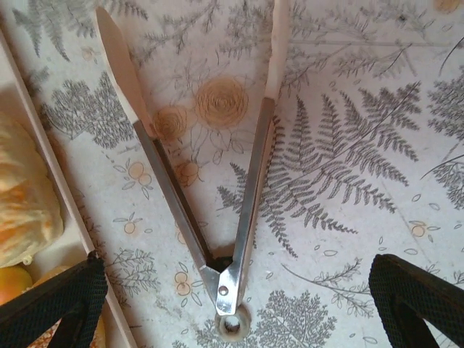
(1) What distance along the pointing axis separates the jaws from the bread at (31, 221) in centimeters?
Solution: About 7.3 cm
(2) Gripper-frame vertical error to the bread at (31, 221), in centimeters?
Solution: 3.3 cm down
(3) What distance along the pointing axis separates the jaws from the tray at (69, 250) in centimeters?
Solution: About 8.7 cm
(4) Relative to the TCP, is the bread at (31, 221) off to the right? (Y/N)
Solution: N
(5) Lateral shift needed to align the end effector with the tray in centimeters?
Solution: 12.2 cm to the left
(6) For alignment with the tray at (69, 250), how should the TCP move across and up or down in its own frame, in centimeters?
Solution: 12.2 cm to the left; 6.9 cm down
